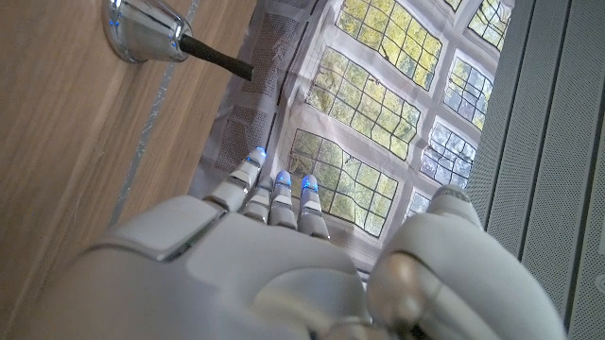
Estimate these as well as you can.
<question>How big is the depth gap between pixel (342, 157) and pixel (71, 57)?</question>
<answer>38.0 centimeters.</answer>
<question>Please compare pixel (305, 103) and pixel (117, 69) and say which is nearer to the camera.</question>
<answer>Closer: pixel (117, 69)</answer>
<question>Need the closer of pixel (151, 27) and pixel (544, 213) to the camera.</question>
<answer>That's pixel (151, 27).</answer>
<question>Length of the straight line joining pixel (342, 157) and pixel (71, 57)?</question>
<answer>47.4 centimeters</answer>
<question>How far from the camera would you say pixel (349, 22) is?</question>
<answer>Roughly 58.4 centimeters.</answer>
